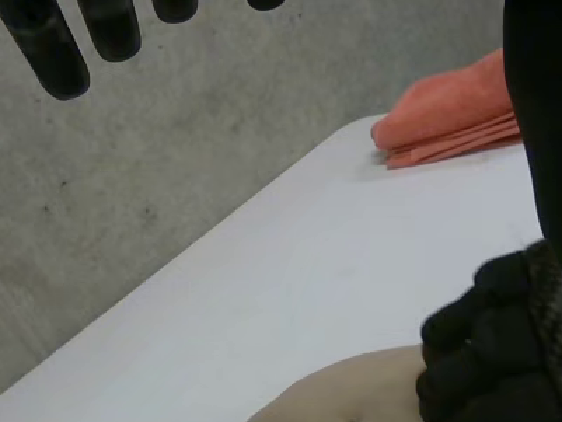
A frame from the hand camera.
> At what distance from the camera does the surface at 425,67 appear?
119.3 cm
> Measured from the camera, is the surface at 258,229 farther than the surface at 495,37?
Nope
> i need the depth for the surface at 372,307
44.2 cm
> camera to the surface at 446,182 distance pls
58.7 cm
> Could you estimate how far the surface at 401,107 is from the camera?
71.9 cm
